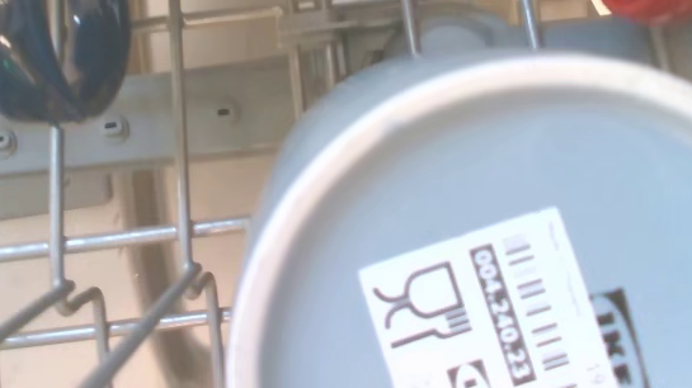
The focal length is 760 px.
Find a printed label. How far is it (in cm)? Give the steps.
Position in the image: (481, 311)
Edge pixels: (387, 363), (586, 298)
Size in the image = sqrt((586 - 387)**2 + (363 - 298)**2) = 209 px
Real size ~ 2.5 cm
Depth = focal length * real size / size in the image = 760 * 2.5 / 209 = 9.1 cm
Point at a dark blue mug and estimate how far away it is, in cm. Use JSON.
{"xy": [33, 83], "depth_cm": 15.4}
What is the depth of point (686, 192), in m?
0.090
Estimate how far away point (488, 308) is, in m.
0.090
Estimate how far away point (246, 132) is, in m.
0.233
